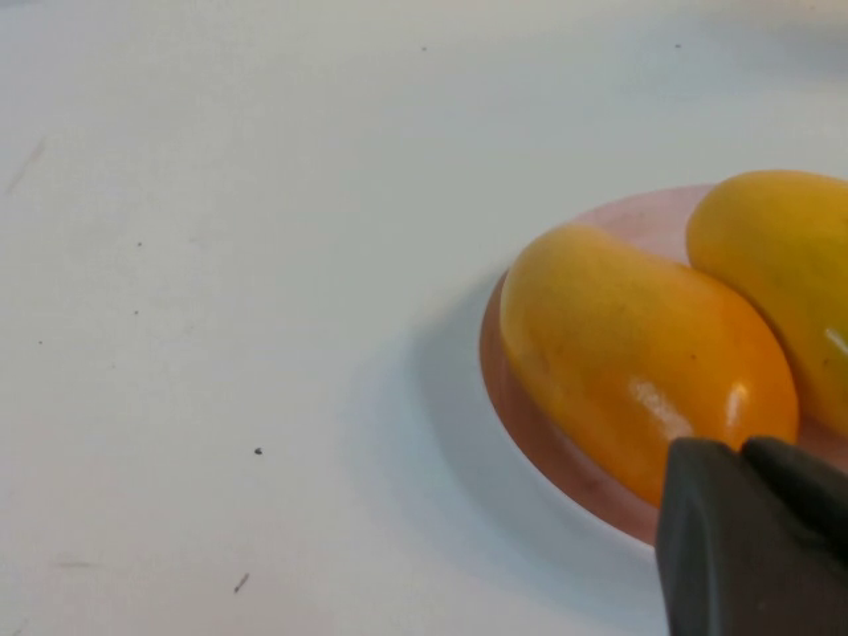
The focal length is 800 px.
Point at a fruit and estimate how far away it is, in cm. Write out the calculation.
Location: (634, 350)
Opposite edges: (568, 435), (720, 284)
Apparent size = sqrt((720 - 568)^2 + (435 - 284)^2) = 214 px
Physical size: about 6.4 cm
Depth = focal length * physical size / apparent size = 800 * 6.4 / 214 = 23.9 cm
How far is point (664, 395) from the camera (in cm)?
21.4
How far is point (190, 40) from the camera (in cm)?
57.2
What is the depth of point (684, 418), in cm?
21.0
